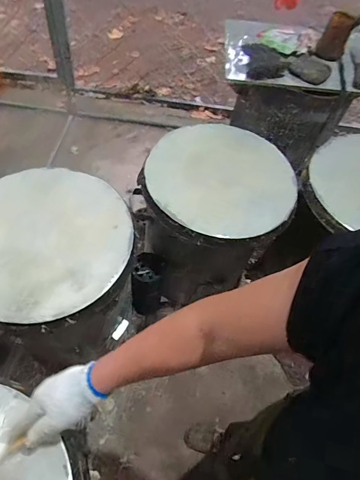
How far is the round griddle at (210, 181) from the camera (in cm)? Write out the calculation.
Opposite edges: (145, 180), (297, 180)
True span ≈ 40.3 cm
Span in the image = 297 - 145 = 152 px
Focal length ≈ 330 px
Distance = focal length × true span / span in the image = 330 × 40.3 / 152 = 87.5 cm
